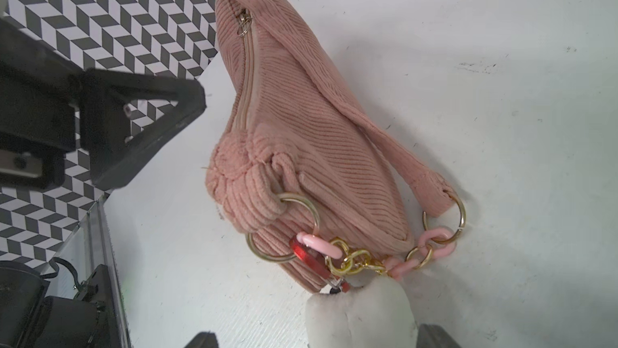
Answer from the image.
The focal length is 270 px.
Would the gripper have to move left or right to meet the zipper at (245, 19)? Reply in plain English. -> Relative to the gripper, the zipper at (245, 19) is on the left.
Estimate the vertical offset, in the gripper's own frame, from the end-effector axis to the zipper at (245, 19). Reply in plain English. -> Measured in the wrist cam image, the zipper at (245, 19)'s vertical distance from the end effector's aim line is 101 mm up.
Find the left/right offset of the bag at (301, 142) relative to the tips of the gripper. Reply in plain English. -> To be in line with the bag at (301, 142), the fingertips should slide 2 mm to the right.
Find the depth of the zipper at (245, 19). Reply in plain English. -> Relative to the camera, the zipper at (245, 19) sits at a depth of 223 mm.
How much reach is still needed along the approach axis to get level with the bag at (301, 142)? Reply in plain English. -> The axial distance from the jaws to the bag at (301, 142) is 61 mm.
